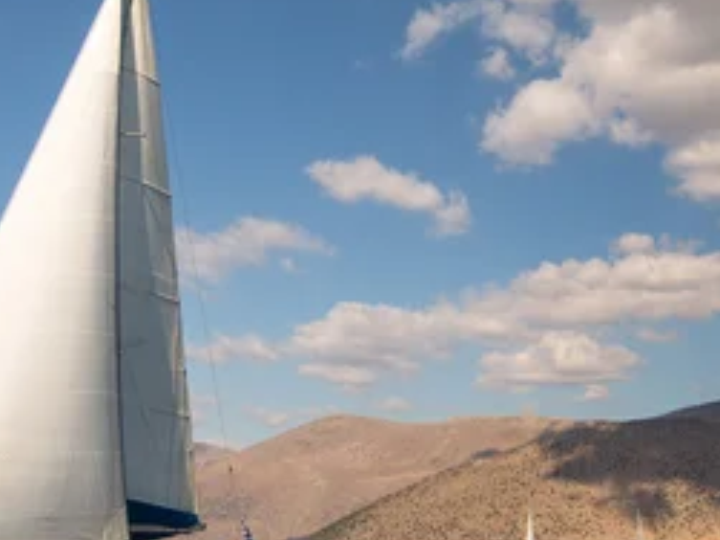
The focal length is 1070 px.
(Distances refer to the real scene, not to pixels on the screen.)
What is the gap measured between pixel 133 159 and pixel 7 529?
40.8 ft

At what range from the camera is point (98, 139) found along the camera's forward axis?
34679mm

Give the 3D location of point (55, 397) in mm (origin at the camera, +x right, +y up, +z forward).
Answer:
(-9129, -3852, 32809)

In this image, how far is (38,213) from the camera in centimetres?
3361

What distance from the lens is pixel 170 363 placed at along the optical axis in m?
37.2

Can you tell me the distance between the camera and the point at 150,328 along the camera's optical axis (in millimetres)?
36505

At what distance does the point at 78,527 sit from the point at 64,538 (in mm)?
525

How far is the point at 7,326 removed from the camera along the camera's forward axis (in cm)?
3268

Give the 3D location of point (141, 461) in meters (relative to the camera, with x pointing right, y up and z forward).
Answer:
(-7.20, -6.33, 35.95)

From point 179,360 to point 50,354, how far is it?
18.5ft

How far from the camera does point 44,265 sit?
109ft

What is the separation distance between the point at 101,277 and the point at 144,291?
2.62 meters

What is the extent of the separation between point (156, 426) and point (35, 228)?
781 centimetres

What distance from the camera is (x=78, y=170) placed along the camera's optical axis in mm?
34163

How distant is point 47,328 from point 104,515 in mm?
6012

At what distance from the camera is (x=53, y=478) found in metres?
32.5

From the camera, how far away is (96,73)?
35.0 meters

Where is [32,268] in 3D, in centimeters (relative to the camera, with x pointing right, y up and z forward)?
(-993, 4, 3326)
